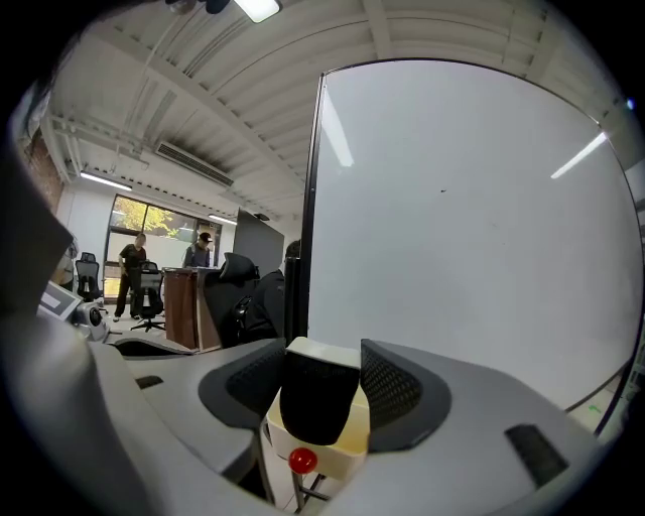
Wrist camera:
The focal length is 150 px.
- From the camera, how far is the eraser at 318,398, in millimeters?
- Estimated at 84 millimeters.
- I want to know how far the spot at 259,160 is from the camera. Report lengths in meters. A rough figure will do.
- The spot at 259,160 sits about 2.93 meters away.
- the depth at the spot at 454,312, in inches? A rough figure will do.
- I'd say 6 inches.
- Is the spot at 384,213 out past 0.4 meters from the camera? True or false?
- False
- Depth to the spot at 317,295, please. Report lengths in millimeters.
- Depth: 221 millimeters.
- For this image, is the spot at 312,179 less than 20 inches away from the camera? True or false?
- True
